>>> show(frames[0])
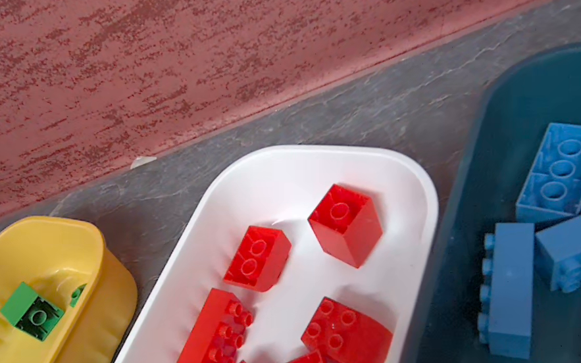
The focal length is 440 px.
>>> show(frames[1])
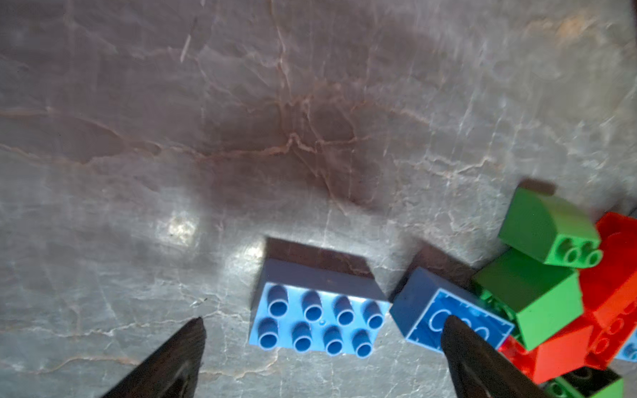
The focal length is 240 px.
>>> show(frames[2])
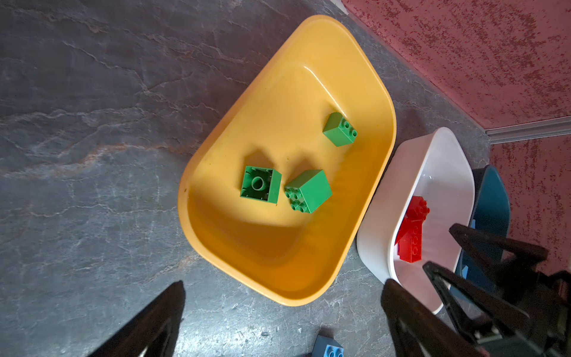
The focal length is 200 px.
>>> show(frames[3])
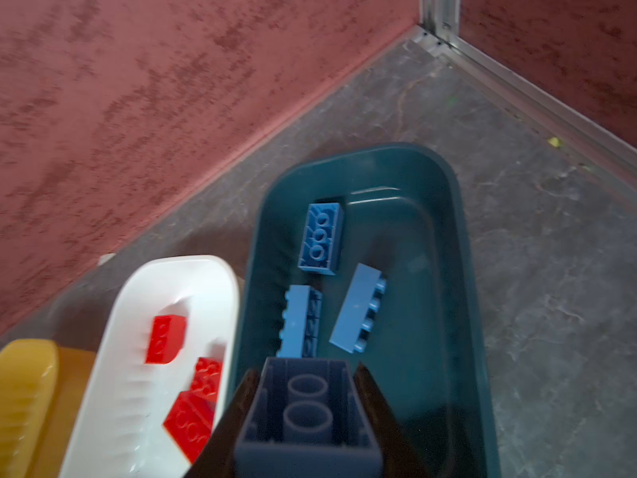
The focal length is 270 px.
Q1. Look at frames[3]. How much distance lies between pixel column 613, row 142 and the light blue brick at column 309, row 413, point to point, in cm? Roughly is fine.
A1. I get 37 centimeters.

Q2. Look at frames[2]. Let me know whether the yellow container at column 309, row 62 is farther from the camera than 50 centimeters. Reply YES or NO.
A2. NO

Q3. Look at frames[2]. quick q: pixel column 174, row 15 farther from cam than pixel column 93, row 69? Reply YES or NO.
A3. YES

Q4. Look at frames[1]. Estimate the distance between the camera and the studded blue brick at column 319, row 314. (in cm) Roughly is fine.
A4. About 11 centimeters from the camera.

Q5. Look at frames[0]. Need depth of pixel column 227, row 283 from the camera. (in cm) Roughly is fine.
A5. It's about 32 centimeters away.

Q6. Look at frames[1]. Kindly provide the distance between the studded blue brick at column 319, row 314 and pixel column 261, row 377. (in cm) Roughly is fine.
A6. Best guess: 7 centimeters.

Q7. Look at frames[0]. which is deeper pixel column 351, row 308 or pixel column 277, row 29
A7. The more distant is pixel column 277, row 29.

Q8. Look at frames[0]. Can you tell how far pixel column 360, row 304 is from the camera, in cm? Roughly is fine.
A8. Around 29 centimeters.

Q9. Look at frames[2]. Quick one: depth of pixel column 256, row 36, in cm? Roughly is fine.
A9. I'd say 23 centimeters.

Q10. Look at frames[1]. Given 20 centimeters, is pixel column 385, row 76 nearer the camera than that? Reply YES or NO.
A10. YES

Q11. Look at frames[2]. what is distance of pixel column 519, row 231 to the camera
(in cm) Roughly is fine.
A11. 53 centimeters or so.

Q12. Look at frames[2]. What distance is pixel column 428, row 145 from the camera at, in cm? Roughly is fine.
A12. Its depth is about 29 centimeters.

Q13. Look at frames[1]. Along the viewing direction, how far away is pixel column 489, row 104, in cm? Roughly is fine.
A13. 12 centimeters.

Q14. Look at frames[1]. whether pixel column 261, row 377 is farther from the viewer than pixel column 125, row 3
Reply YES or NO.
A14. YES

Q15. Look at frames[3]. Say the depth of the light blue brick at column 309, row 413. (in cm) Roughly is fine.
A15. Depth: 7 centimeters.

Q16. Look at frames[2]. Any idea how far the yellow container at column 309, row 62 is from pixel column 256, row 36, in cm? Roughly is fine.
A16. Close to 7 centimeters.

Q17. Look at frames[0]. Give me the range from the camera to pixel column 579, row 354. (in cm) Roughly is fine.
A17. Roughly 23 centimeters.

